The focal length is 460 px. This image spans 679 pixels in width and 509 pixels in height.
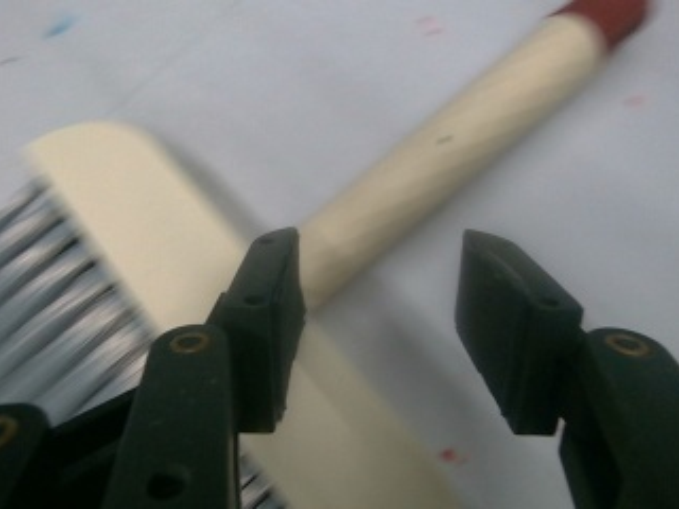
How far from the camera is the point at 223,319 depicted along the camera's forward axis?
0.073 m

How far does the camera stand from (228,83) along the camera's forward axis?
0.162 metres

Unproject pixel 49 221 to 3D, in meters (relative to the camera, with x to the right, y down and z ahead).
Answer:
(-0.092, -0.010, 0.147)

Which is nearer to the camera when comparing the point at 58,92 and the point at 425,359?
the point at 425,359

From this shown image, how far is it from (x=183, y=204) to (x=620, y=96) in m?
0.144

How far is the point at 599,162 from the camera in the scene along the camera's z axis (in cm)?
14.6

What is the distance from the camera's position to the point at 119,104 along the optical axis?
162 millimetres

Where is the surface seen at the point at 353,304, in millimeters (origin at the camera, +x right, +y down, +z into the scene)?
(4, 15, 136)

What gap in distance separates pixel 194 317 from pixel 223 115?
0.078m

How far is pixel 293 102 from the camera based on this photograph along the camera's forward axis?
15.8 centimetres

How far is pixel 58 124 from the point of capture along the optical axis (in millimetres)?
161

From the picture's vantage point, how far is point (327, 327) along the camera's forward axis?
0.134 metres

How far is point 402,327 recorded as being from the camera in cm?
13.3

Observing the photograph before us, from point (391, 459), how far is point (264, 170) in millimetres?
95

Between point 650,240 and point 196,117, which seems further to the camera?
point 196,117

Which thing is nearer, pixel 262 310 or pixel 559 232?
pixel 262 310

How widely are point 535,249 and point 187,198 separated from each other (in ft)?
0.333
